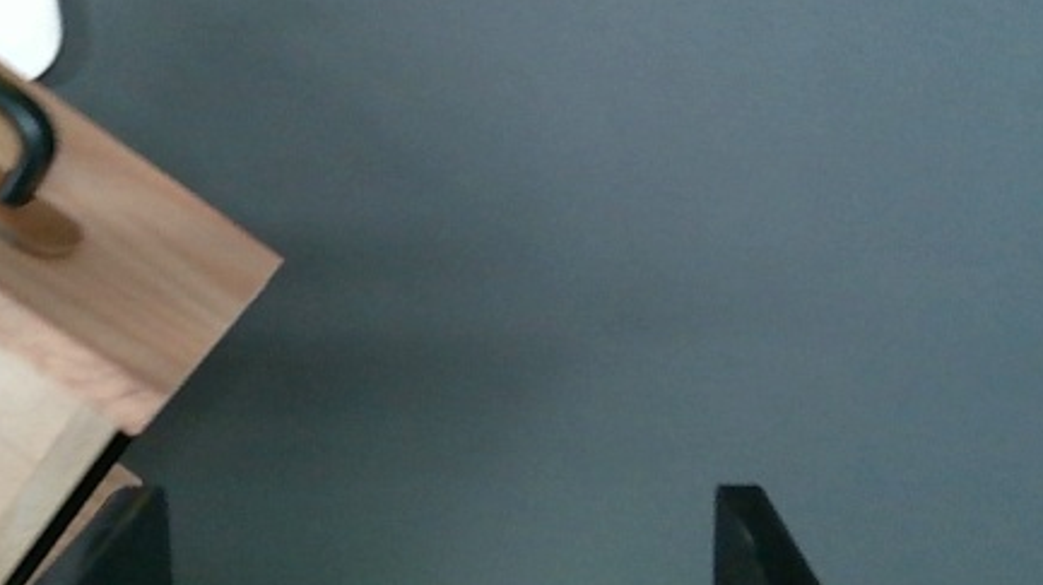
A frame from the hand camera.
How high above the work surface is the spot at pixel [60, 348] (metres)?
0.299 m.
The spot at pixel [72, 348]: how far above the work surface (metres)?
0.298 m.
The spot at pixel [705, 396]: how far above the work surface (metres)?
0.000 m.
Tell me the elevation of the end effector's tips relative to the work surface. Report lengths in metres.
0.405 m.
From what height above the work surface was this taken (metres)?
0.542 m.
